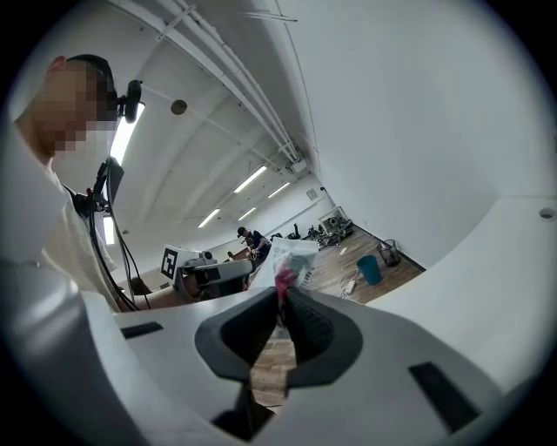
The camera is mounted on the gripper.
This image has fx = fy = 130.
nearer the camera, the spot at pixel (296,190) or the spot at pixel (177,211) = The spot at pixel (177,211).
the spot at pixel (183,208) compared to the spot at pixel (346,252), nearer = The spot at pixel (346,252).
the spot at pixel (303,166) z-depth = 4.80 m.
